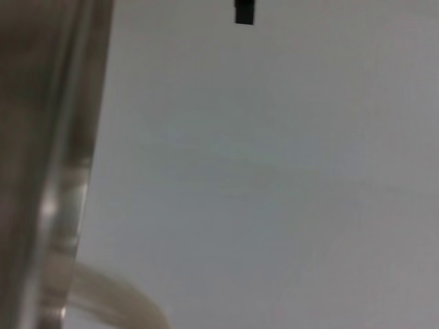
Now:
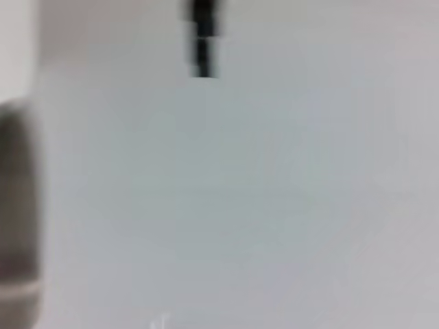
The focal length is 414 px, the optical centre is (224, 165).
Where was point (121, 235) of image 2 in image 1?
[147, 183]
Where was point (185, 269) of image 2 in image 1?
[203, 226]
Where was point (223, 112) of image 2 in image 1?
[266, 82]
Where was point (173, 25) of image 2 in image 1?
out of view
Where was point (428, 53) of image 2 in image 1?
out of view
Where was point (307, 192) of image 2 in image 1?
[334, 173]
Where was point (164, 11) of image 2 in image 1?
out of view
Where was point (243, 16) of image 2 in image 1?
out of view
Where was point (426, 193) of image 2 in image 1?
out of view
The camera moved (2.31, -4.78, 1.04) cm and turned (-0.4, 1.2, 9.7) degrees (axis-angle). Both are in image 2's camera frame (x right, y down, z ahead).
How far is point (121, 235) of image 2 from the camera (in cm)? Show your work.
Match in image 1: (147, 183)
Lens distortion: small
Without the rotation = (147, 183) rotated by (0.4, -1.2, -9.7) degrees = (142, 194)
Shift in y = 194 - 235 = -41 px
Pixels from centre = 194 - 165 = 29 px
Depth = (focal length * move down - pixels from centre * move ahead) / shift = (414 * (-4.78) - 29 * 1.04) / (-41) = (-1978.92 - 30.16) / (-41) = -2009.08 / (-41) = 49.0 cm
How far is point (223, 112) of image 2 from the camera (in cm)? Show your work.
Match in image 1: (266, 82)
Lens distortion: small
Without the rotation = (266, 82) rotated by (0.4, -1.2, -9.7) degrees = (243, 74)
Shift in y = 74 - 112 = -38 px
Pixels from centre = 74 - 165 = -91 px
Depth = (focal length * move down - pixels from centre * move ahead) / shift = (414 * (-4.78) - (-91) * 1.04) / (-38) = (-1978.92 - (-94.64)) / (-38) = -1884.28 / (-38) = 49.6 cm
